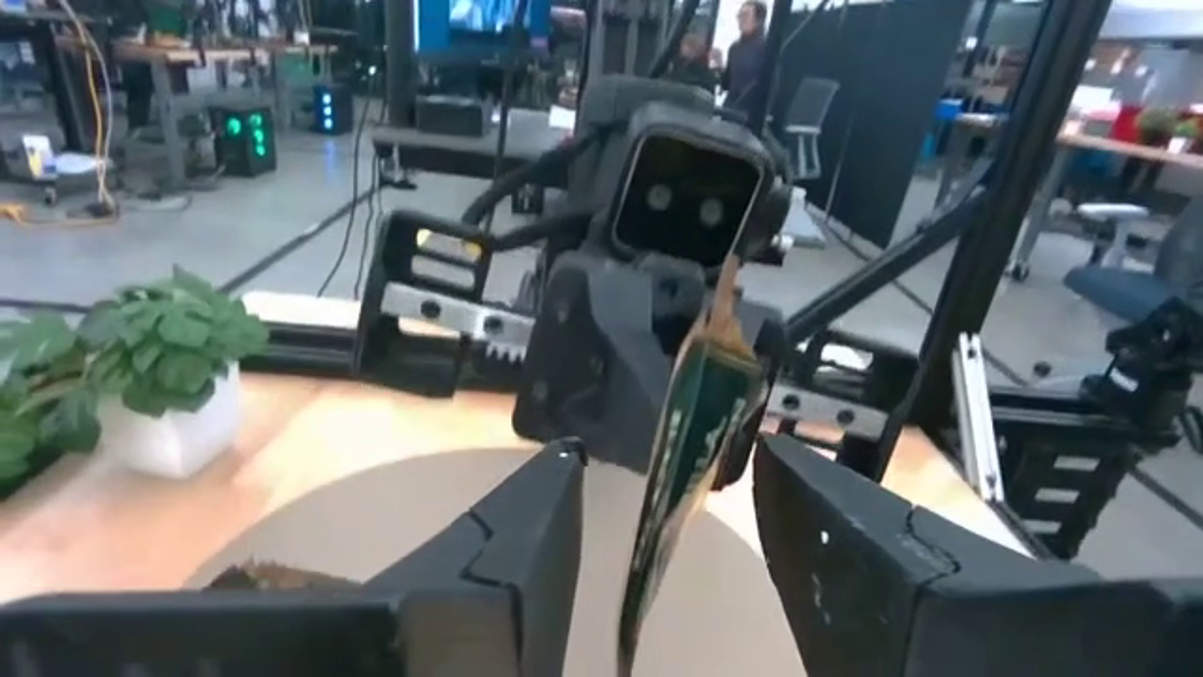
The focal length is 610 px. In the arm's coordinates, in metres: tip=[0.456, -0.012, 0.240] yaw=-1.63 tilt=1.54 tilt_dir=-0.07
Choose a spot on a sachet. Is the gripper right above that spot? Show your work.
Sachet: pixel (681, 452)
Spot straight below the gripper: below the image
Gap right in the image ~ -0.001 m
Gap up in the image ~ -0.017 m (measured in the arm's xy plane; from this camera angle, the point appears above the landing spot)
Image right, in the arm's axes = (cos(yaw), sin(yaw)) = (cos(-1.63), sin(-1.63)) = (-0.059, -0.998)
Image up, in the arm's axes = (-sin(yaw), cos(yaw)) = (0.998, -0.059)
Move = gap right * image right + gap up * image up = -0.001 * (-0.059, -0.998) + (-0.017) * (0.998, -0.059) = (-0.017, 0.002) m
New position = tip + move = (0.456, -0.012) + (-0.017, 0.002) = (0.439, -0.010) m
Length of the move = sqrt((-0.017)**2 + 0.002**2) = 0.017 m
Lined up (within 0.02 m)? 0.017 < 0.02, so yes
